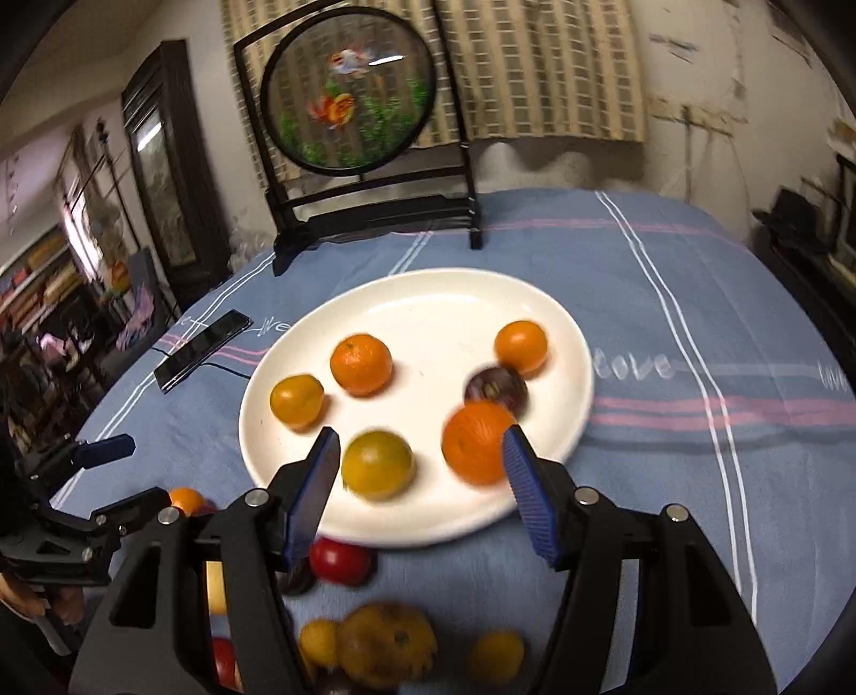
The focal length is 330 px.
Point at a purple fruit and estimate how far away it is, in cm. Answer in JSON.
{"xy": [494, 387], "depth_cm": 19.7}
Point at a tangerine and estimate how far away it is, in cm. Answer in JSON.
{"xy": [475, 442], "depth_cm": 15.6}
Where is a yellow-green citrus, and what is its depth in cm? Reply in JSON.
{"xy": [378, 464], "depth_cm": 16.0}
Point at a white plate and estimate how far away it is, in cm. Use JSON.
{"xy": [428, 299], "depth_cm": 31.4}
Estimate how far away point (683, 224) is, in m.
0.359
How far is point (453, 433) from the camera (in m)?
0.165
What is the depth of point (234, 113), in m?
1.003
